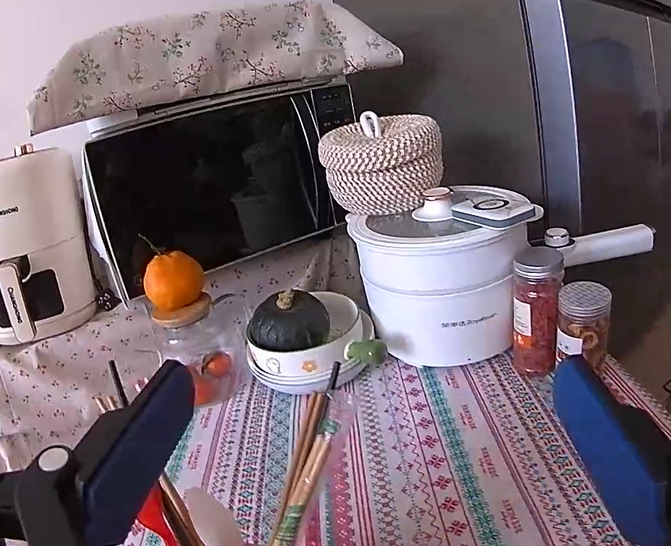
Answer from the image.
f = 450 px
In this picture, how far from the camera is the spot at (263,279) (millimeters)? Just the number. 771
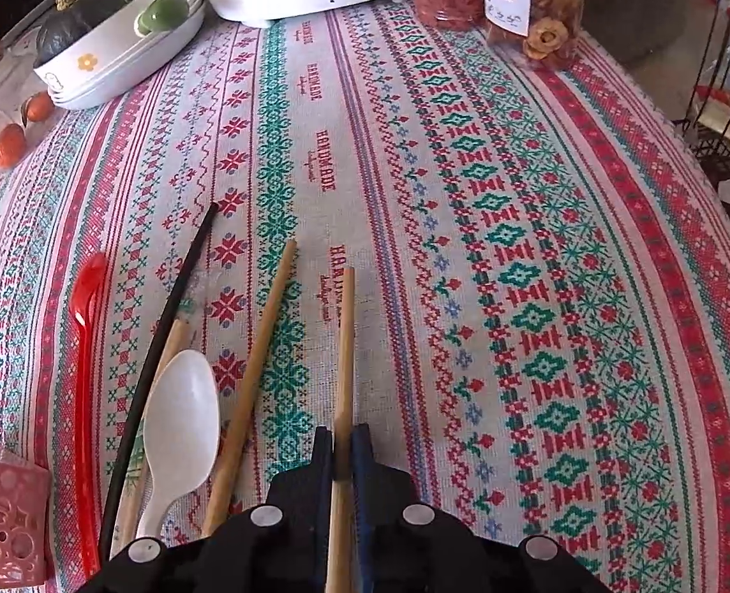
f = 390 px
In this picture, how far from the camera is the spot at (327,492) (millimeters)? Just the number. 83
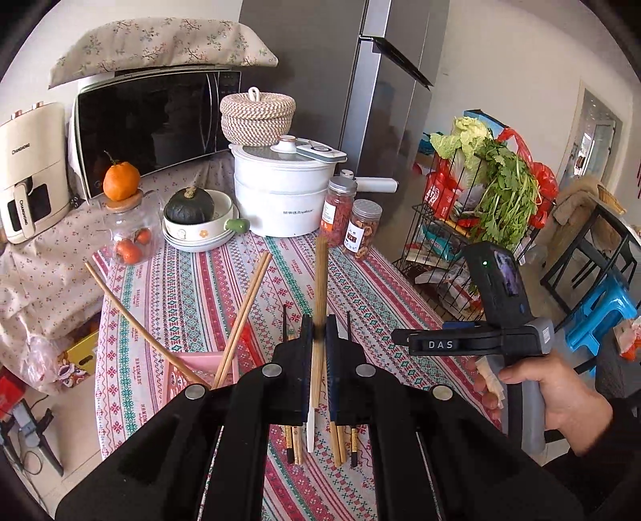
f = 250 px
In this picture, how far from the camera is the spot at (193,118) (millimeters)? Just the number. 493
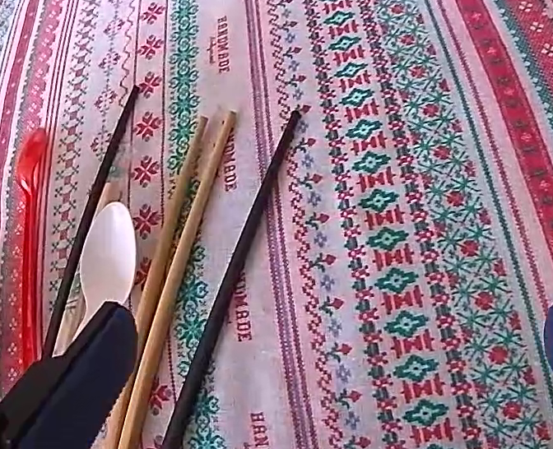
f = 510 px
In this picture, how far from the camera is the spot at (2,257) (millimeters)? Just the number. 285
